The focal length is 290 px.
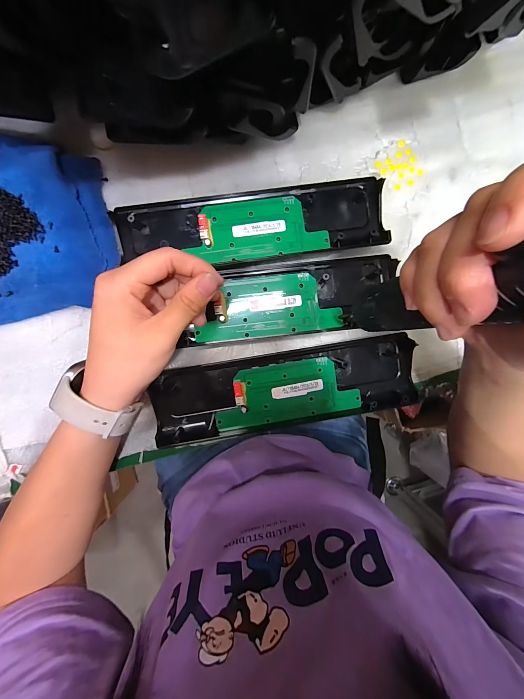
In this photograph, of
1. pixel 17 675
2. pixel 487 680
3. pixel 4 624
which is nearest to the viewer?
pixel 487 680

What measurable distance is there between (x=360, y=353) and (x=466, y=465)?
153 mm

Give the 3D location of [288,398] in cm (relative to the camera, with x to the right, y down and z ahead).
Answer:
(2.5, 4.6, 27.0)

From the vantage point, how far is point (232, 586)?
0.225 metres

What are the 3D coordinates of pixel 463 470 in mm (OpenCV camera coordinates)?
(198, 119, 280)

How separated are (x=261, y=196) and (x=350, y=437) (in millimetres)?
387

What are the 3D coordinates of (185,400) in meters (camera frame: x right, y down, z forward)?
(-0.073, 0.048, 0.271)

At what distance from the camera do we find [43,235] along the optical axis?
10.25 inches

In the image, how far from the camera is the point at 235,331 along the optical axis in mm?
265

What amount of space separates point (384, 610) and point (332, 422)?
297 millimetres

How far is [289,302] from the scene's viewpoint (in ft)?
0.877

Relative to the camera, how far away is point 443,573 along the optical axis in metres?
0.207

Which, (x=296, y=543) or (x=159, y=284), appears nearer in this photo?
(x=159, y=284)

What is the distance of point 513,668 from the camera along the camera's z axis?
0.503ft

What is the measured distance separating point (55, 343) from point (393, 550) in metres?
0.343

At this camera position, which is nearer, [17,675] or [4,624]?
[17,675]

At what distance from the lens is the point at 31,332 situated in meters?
0.265

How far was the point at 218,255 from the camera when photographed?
0.261 meters

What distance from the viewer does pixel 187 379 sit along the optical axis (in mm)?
272

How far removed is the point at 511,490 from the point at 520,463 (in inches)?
0.94

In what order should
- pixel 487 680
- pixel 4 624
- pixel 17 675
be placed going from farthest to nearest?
pixel 4 624 → pixel 17 675 → pixel 487 680

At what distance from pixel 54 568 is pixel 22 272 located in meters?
0.263
